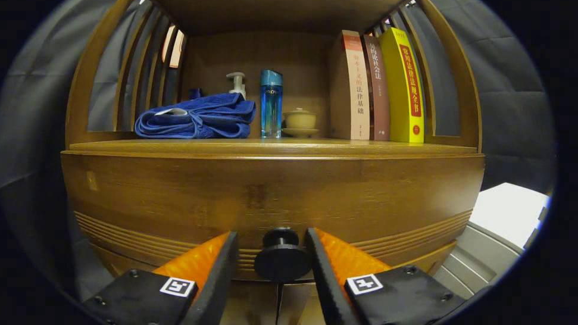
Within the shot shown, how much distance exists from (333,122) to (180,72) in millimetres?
461

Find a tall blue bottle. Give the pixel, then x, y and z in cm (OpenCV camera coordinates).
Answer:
(271, 103), at (-4.1, -16.4, 45.1)

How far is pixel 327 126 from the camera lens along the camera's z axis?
0.533m

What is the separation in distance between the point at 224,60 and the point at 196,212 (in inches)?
20.44

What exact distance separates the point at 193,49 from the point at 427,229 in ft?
2.363

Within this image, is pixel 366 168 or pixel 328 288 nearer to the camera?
pixel 328 288

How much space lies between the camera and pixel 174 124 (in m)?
0.250

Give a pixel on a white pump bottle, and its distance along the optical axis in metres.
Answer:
[236,83], 0.458 metres

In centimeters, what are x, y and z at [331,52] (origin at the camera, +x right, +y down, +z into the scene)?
(12.2, -33.8, 43.9)

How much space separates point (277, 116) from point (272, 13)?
1.116ft

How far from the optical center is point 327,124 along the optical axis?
1.748ft

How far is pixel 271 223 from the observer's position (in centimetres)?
15.0

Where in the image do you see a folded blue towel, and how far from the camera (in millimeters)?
[196, 118], 237 millimeters

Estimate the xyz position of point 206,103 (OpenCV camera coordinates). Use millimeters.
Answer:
(-128, -106, 276)

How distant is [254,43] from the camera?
1.542 feet

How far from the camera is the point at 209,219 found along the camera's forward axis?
0.467 feet

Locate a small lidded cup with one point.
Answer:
(300, 122)

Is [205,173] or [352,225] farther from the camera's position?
[352,225]

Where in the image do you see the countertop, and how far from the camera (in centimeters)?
(169, 146), 13.8 centimeters

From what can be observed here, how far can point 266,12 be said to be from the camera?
364 millimetres

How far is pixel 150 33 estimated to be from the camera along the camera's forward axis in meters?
0.252

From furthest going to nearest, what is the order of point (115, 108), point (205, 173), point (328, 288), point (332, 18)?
point (332, 18)
point (115, 108)
point (205, 173)
point (328, 288)
